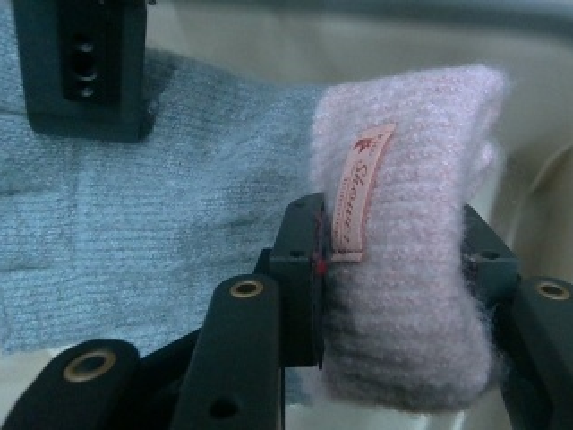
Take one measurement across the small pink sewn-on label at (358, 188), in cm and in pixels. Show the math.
Physical size ≈ 3.4 cm
Edge pixels: (341, 260), (374, 128)
Size in pixels = sqrt((374 - 341)^2 + (260 - 128)^2) = 136 px
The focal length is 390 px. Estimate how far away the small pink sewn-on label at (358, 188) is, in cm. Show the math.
Distance from the camera = focal length * physical size / size in pixels = 390 * 3.4 / 136 = 9.8 cm
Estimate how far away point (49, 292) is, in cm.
12.0
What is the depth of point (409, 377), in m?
0.077
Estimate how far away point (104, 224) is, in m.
0.129
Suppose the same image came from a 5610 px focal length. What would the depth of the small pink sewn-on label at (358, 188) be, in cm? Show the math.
Distance from the camera = focal length * physical size / size in pixels = 5610 * 3.4 / 136 = 140.2 cm
